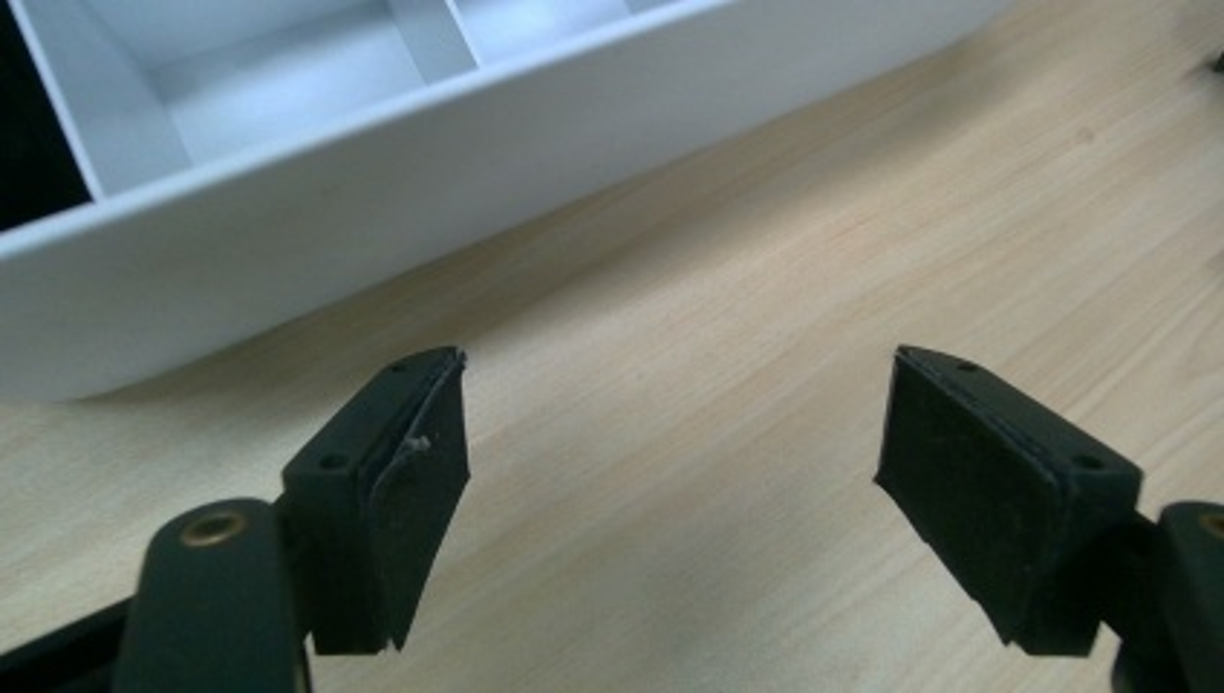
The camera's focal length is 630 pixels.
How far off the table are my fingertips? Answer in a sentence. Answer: The tips are 4.9 cm up.
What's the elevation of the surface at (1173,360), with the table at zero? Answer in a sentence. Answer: Its height is 0.0 cm.
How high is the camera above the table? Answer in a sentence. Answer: It's 15.8 cm up.
